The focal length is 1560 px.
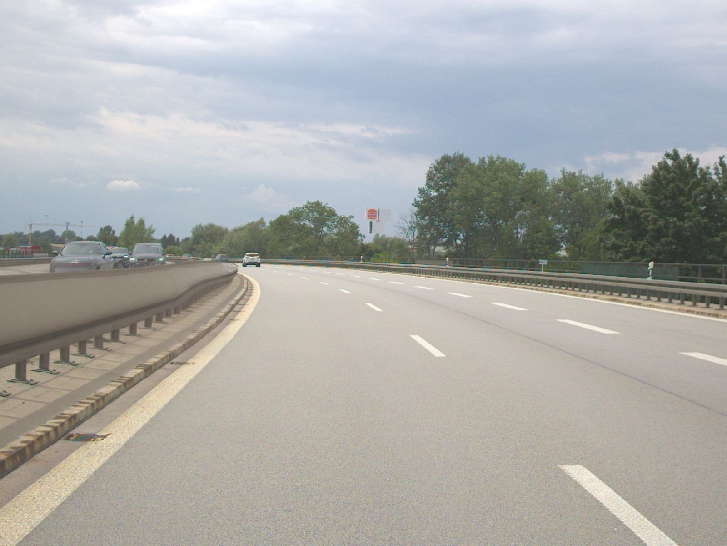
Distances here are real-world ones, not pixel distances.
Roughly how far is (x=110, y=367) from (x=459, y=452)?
720 centimetres

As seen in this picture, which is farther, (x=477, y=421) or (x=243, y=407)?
(x=243, y=407)

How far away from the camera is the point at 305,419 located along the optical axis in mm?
13826

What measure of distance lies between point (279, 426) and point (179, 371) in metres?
5.96

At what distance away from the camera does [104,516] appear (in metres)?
8.70

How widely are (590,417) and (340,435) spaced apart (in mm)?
2694

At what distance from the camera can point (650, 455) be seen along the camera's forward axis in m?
11.3

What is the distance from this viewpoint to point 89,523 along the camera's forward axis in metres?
8.50

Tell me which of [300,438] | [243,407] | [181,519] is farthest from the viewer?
[243,407]

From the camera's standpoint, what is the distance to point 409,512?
29.3 ft

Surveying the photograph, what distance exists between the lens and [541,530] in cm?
828

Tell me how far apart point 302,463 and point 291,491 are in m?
1.27

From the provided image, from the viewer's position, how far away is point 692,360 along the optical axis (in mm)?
21132

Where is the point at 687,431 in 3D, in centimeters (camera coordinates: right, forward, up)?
(270, 1299, -131)

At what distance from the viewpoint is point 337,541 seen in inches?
318

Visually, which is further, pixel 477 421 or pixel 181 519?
pixel 477 421

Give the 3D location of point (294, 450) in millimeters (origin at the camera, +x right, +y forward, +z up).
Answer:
(-521, 11765, -1330)

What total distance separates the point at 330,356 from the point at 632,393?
6.66 meters

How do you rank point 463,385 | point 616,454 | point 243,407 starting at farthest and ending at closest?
point 463,385, point 243,407, point 616,454

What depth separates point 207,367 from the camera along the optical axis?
20.0m

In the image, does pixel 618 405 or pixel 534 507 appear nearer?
pixel 534 507

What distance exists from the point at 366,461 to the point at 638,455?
200cm

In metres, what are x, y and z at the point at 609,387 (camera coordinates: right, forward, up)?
(2.71, 17.16, -1.25)
